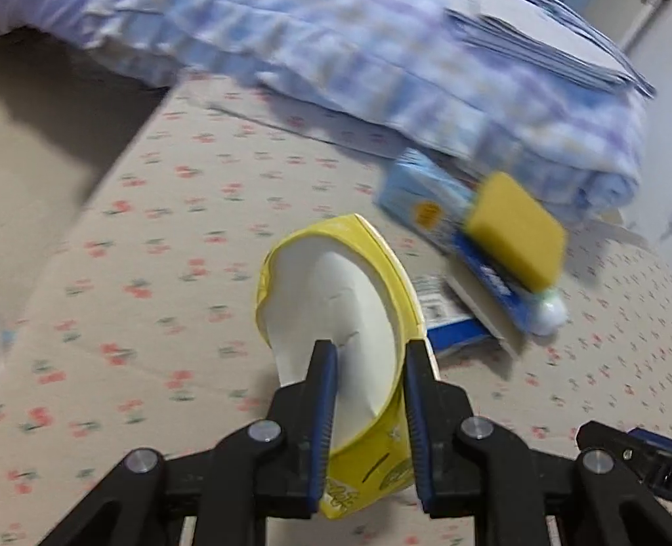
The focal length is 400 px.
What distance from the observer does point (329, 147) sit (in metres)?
0.38

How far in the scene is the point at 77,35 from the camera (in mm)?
469

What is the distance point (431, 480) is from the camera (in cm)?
6.8

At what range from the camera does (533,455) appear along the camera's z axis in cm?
6.6

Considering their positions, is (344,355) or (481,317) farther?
(481,317)

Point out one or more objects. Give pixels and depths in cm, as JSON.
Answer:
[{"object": "mattress", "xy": [175, 207], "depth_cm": 27.7}, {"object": "yellow paper tub", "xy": [339, 325], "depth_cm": 13.2}, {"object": "light blue packet", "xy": [417, 193], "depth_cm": 32.9}]

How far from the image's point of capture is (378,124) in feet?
1.19

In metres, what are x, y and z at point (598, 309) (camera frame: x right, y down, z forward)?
(0.293, 0.045, 0.385)

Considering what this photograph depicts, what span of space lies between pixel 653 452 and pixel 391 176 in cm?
27.8

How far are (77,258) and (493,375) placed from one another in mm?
311

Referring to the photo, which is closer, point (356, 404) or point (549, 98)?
point (356, 404)

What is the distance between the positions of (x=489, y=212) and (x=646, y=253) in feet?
1.55

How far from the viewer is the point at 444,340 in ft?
0.86

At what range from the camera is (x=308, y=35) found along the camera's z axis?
332 mm

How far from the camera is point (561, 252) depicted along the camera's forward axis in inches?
11.53

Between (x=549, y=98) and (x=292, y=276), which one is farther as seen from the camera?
(x=549, y=98)

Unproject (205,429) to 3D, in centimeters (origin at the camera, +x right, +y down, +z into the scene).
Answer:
(-7.2, 8.6, 20.3)

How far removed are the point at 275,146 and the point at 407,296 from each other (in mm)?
264
